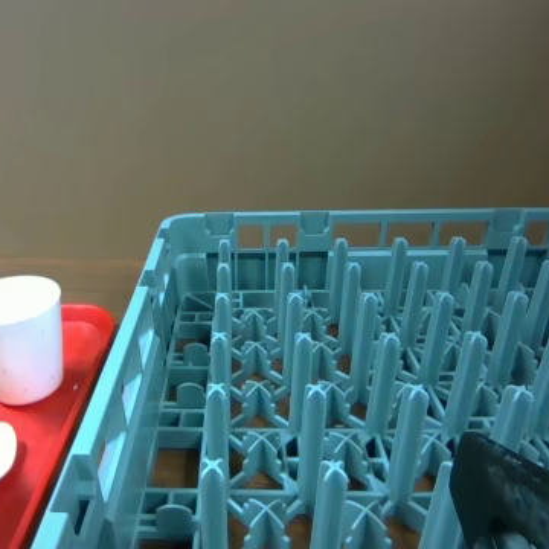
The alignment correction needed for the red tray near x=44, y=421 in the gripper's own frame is 13 cm to the left and 18 cm down.
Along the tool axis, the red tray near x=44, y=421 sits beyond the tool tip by 21 cm.
